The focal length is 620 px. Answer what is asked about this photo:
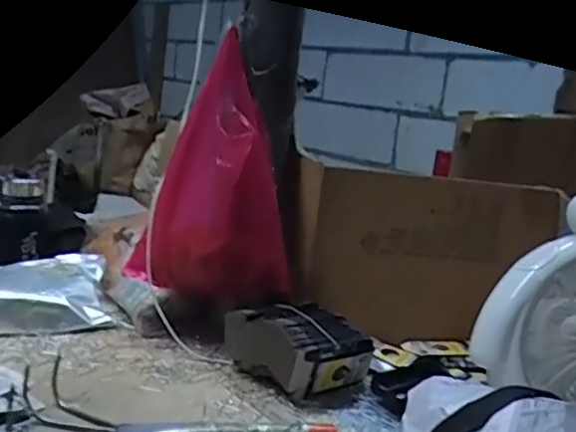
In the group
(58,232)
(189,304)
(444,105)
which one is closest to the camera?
(189,304)

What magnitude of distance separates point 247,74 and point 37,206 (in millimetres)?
397

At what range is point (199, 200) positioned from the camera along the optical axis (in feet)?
2.548

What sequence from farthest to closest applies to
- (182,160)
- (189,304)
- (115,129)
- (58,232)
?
(115,129) → (58,232) → (189,304) → (182,160)

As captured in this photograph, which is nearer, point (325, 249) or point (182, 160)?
point (182, 160)

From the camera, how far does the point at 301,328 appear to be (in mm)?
708

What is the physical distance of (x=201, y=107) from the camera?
800 mm

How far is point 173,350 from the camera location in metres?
0.794

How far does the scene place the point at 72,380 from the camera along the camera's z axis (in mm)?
695

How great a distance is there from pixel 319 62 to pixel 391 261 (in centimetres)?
200.2

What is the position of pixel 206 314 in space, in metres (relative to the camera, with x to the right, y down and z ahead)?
(-0.116, 0.140, 0.882)

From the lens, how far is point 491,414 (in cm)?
55.4

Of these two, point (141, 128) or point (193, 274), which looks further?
point (141, 128)

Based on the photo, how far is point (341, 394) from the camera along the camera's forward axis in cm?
72.6

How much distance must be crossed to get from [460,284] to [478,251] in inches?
4.07

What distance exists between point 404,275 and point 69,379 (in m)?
0.465

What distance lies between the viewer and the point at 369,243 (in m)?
0.870

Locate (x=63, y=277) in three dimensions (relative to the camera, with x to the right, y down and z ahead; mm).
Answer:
(-315, 86, 864)

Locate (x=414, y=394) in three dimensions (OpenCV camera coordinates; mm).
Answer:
(138, 196, 675)

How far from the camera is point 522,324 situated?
0.668 meters

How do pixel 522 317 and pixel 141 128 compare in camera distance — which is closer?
pixel 522 317

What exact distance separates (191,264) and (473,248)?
0.420 metres

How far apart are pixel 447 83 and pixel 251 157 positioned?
1.639 meters
